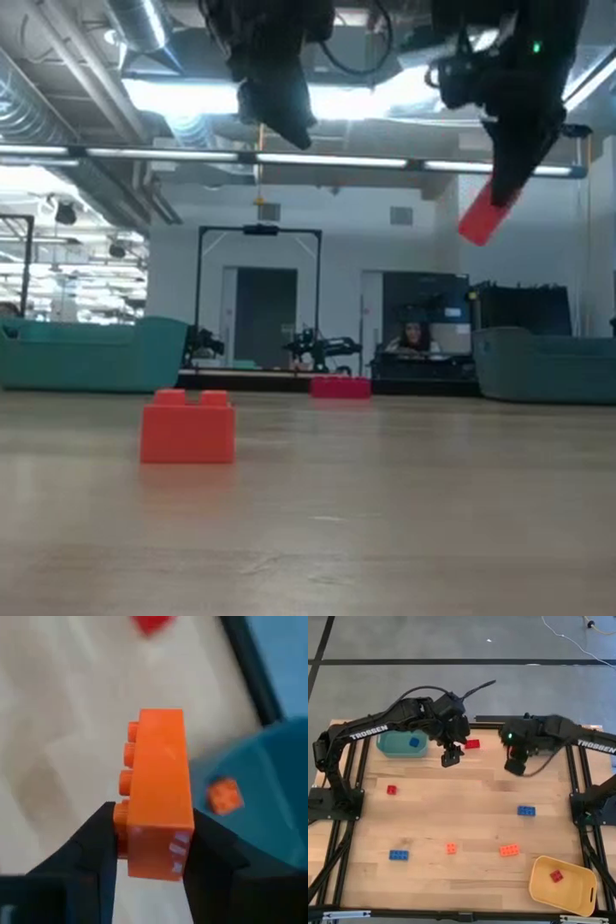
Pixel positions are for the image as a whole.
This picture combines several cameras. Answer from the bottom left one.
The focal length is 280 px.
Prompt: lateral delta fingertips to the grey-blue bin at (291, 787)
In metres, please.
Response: 0.197 right

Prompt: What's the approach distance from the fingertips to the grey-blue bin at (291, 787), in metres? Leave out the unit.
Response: 0.207

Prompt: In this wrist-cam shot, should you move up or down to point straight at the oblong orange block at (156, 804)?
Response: up

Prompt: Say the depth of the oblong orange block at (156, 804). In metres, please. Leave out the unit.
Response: 0.080

